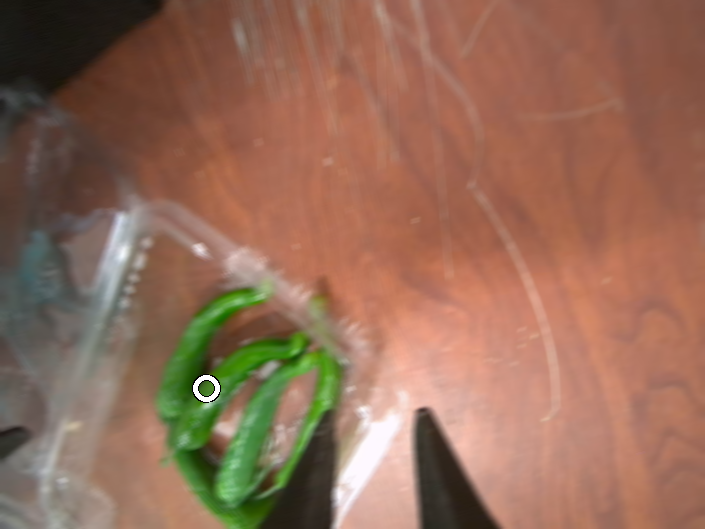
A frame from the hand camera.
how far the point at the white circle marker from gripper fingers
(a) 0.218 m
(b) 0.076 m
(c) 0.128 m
c

